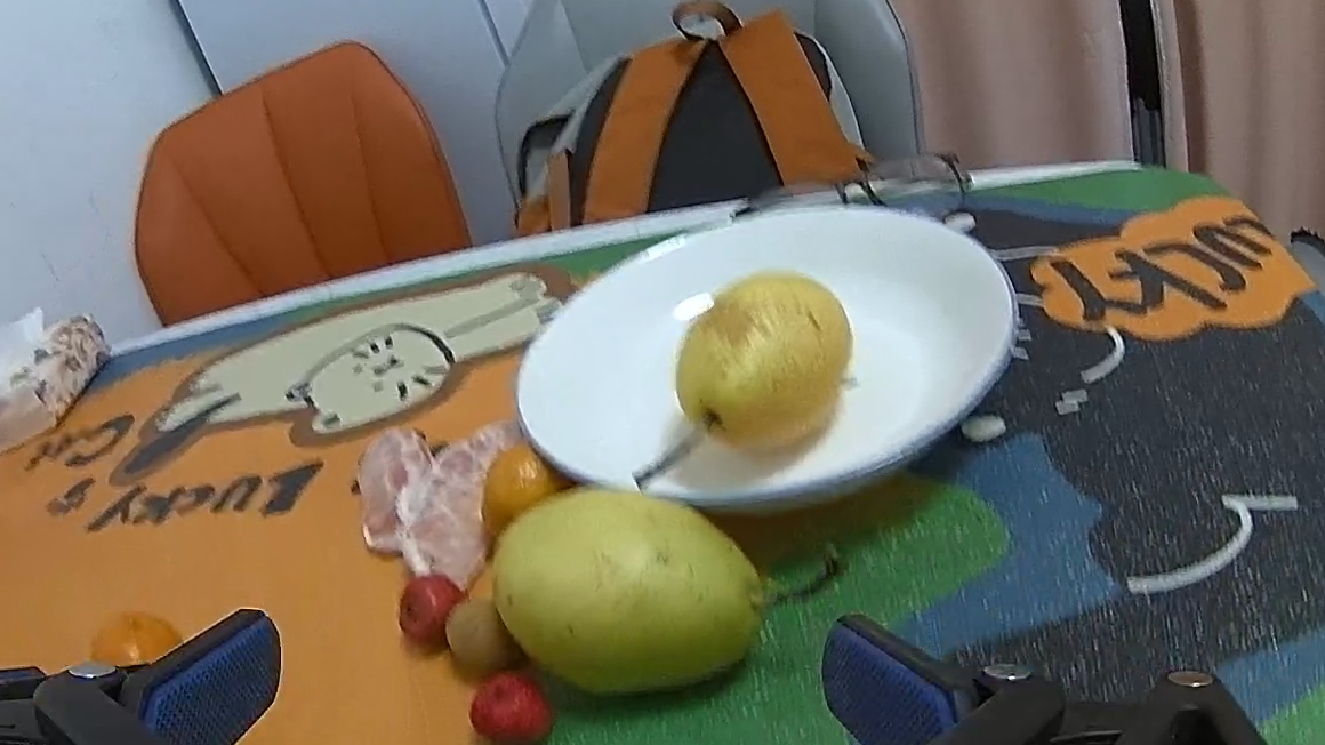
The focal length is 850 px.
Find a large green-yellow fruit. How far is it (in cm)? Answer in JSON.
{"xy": [627, 592], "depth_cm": 22.7}
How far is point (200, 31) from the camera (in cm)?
118.2
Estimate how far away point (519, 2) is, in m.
1.068
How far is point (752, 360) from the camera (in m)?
0.283
